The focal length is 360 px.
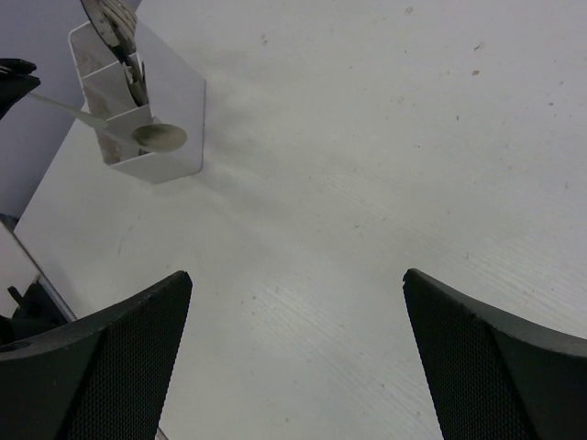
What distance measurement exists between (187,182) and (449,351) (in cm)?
42.0

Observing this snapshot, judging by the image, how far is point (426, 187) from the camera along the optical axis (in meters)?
0.33

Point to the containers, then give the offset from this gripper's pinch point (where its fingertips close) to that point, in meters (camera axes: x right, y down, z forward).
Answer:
(174,101), offset (-0.148, -0.165, 0.274)

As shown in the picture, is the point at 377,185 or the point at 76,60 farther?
the point at 76,60

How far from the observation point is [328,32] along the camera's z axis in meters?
0.42

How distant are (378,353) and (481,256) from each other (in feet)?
0.40

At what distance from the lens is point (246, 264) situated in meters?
0.40

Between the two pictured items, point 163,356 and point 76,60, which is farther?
point 76,60

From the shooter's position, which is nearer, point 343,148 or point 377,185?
point 377,185

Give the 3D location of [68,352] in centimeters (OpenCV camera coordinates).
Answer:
(-4.6, 2.5, 7.1)

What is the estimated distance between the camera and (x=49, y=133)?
0.65 m

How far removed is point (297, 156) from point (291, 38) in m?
0.16

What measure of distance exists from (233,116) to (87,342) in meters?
0.41

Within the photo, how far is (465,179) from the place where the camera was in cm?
31.9

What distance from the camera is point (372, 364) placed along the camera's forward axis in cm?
32.0

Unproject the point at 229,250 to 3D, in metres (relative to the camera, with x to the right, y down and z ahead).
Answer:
(-0.081, 0.029, 0.414)

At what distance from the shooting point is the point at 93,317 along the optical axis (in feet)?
0.31

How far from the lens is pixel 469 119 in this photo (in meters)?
0.33
